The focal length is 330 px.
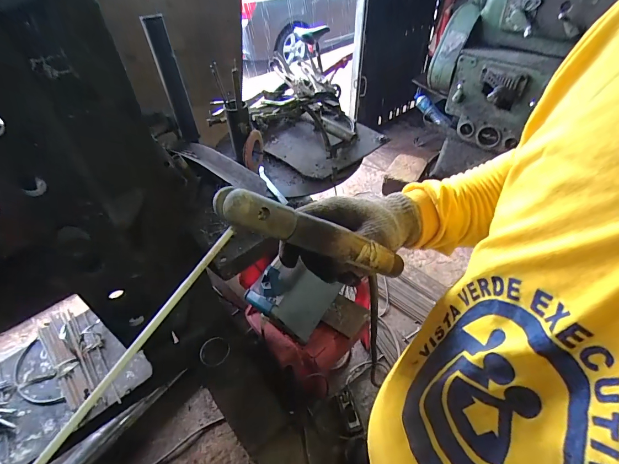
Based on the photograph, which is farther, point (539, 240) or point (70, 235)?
point (70, 235)

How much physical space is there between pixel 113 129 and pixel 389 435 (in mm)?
623

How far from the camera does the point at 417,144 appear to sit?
2.455m

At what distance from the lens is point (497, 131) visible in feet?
5.392

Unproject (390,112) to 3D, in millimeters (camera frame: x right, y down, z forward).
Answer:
(629, -923, 2575)

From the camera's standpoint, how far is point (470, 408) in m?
0.231

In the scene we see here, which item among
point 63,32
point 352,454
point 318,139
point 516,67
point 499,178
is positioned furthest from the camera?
point 516,67

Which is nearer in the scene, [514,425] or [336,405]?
[514,425]

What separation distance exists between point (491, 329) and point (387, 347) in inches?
48.52

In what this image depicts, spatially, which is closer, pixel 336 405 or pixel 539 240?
pixel 539 240

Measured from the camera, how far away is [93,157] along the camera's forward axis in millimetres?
570

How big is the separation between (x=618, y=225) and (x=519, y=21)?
1694mm

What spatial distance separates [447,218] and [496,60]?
150.4cm

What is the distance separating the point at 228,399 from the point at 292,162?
0.805 metres

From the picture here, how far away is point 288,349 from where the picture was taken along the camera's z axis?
1.058 metres

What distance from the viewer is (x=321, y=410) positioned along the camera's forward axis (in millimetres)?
1201

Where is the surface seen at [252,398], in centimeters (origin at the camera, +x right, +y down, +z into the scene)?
(-19.4, 57.1, 114.0)

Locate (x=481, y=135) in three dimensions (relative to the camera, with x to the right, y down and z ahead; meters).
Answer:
(0.885, -0.494, 1.711)

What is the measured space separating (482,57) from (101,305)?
1.740 metres

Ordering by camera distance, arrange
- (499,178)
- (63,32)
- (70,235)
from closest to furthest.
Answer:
(499,178) → (63,32) → (70,235)

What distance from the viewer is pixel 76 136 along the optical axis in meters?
0.537

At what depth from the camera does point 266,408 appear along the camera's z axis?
45.17 inches

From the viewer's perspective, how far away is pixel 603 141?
18.5cm
